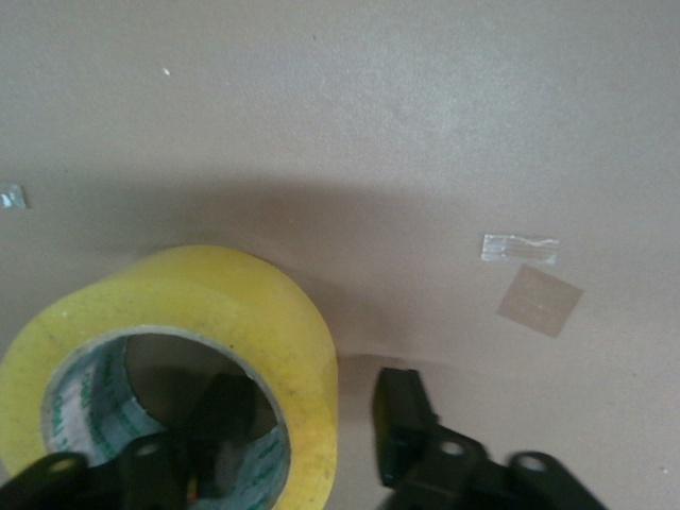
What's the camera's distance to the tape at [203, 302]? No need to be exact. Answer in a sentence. The depth is 12 centimeters.
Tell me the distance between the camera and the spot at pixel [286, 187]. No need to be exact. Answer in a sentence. The spot at pixel [286, 187] sits about 16 centimeters away.
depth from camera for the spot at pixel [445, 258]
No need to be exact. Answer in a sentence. It's roughly 17 centimeters from the lens.
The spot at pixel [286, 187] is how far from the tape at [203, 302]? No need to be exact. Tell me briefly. Just about 6 centimeters.
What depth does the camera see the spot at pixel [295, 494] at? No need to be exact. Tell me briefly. Looks like 13 centimeters.
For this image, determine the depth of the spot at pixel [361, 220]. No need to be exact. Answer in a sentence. The depth is 16 centimeters.
